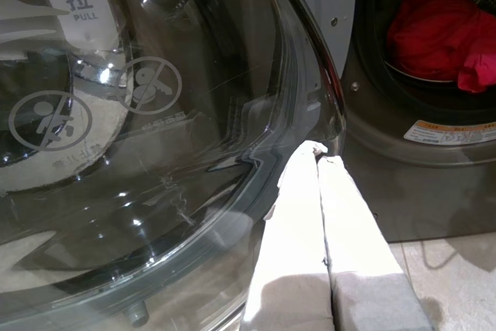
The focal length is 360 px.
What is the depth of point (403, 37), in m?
0.606
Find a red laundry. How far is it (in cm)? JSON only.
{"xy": [449, 45], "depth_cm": 58.7}
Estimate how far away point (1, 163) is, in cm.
25.5
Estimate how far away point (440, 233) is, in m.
0.782
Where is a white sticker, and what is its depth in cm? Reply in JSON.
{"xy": [432, 133], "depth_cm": 56.7}
